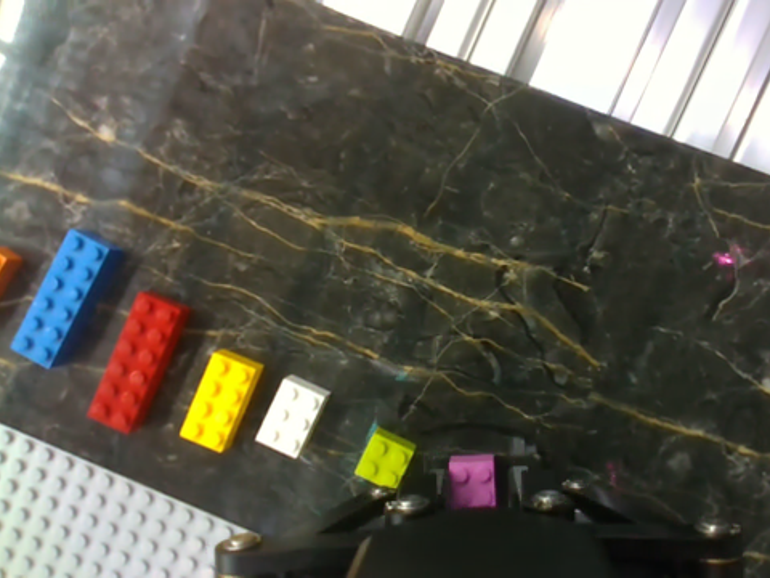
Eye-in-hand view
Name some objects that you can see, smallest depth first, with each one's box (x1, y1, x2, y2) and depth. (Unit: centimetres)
red toy brick: [88, 292, 189, 434]; 25.2 cm
blue toy brick: [11, 230, 124, 369]; 25.3 cm
yellow toy brick: [180, 350, 263, 453]; 25.4 cm
white toy brick: [255, 376, 330, 459]; 25.5 cm
yellow toy brick: [355, 427, 415, 488]; 25.6 cm

